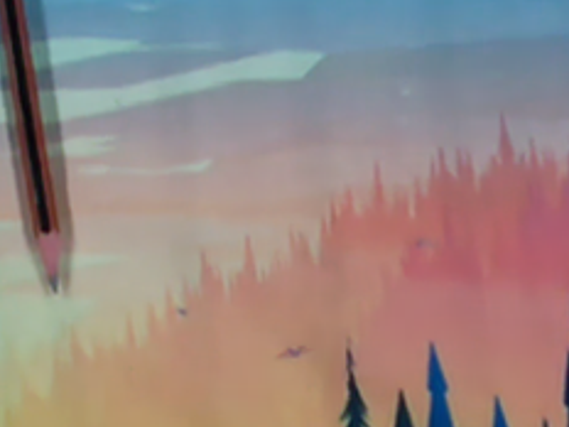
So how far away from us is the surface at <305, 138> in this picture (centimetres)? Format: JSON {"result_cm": 33.3}
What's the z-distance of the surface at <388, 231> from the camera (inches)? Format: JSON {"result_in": 13.2}
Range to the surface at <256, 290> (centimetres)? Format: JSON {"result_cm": 33.1}
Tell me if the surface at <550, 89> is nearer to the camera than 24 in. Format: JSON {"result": true}
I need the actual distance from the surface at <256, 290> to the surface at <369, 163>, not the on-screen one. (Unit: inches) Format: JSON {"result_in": 2.0}
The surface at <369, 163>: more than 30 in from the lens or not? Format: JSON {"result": false}
